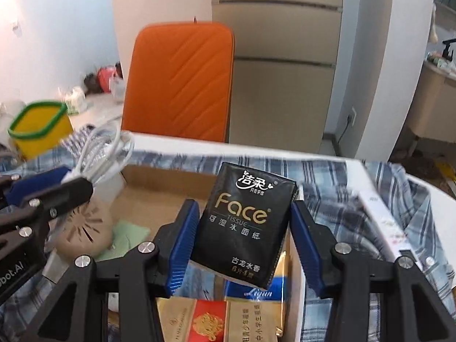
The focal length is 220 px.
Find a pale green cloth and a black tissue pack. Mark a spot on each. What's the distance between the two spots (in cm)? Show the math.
Pale green cloth: at (130, 234), depth ≈ 19.8 cm
Black tissue pack: at (243, 225), depth ≈ 11.2 cm
Gap in the image plane ≈ 12.6 cm
Depth gap = 19.8 - 11.2 = 8.6 cm
Straight-line distance = √(gap in the image plane² + depth gap²) = √(12.6² + 8.6²) = 15.3 cm
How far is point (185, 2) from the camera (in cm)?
119.3
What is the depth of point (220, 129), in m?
0.497
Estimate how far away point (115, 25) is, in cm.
131.3
